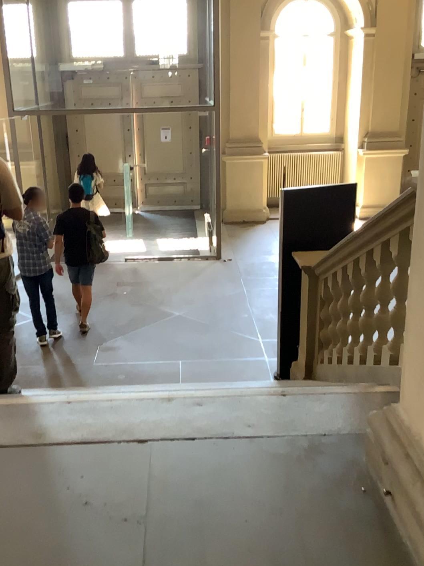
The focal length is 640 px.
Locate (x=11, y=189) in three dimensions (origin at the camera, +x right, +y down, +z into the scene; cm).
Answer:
(-111, -52, 348)

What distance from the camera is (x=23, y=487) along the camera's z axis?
2385 mm

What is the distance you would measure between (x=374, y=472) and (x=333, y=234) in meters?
2.69

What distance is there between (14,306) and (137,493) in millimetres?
1775

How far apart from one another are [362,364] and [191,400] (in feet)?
4.37

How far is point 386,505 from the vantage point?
7.38ft

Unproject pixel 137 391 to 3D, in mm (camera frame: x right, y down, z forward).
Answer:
(-367, 535, 3153)

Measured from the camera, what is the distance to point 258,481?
2.42m

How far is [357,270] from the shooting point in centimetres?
398

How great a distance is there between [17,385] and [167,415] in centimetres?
130

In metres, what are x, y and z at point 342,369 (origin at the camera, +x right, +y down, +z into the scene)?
(0.76, 0.51, 3.79)

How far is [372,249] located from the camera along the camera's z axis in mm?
3838

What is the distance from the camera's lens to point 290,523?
219cm

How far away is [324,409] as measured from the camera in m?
2.93

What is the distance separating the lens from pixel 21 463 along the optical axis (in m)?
2.54

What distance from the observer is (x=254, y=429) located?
2765mm
